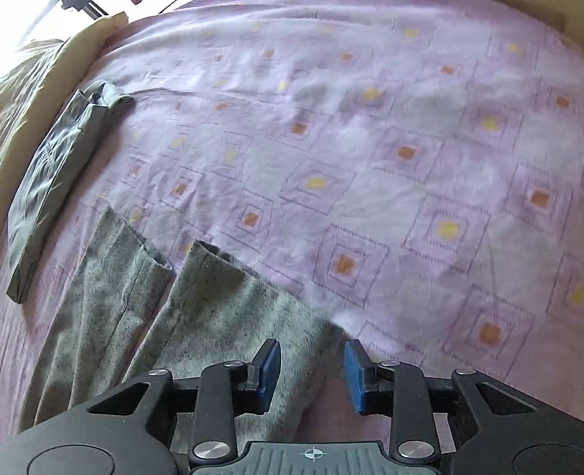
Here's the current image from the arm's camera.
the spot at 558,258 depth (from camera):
0.142 m
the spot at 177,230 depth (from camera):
0.274 m
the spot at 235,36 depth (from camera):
0.351 m
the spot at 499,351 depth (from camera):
0.141 m
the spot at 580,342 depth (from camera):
0.129 m
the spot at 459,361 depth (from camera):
0.147 m
